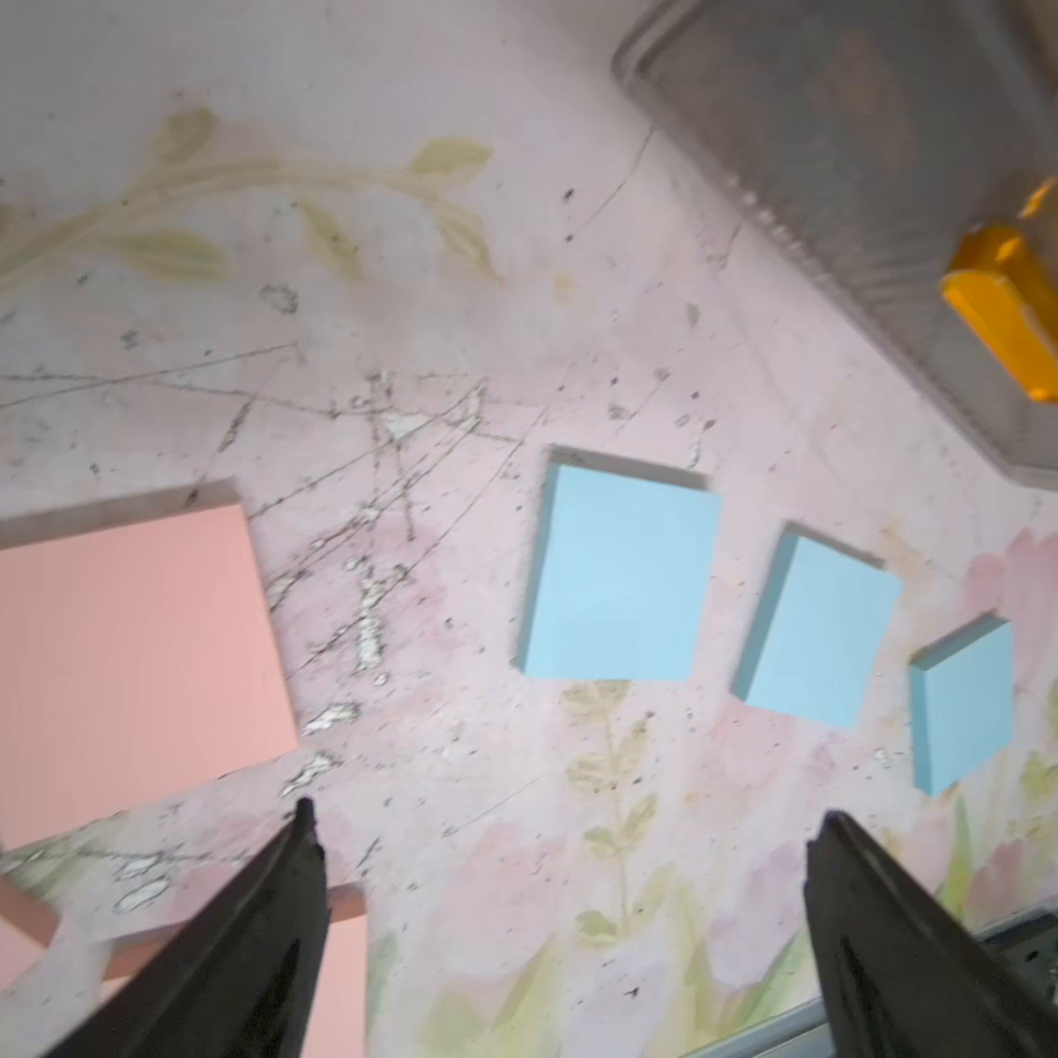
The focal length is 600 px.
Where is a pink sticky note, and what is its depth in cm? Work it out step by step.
Location: (100, 641)
Opposite edges: (73, 537), (142, 803)
Apparent size = sqrt((142 - 73)^2 + (803 - 537)^2) = 275 px
Actual size: about 7.6 cm
Depth = focal length * actual size / apparent size = 600 * 7.6 / 275 = 16.6 cm
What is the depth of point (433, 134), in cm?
19.3
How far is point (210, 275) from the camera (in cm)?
17.3
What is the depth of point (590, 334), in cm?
22.5
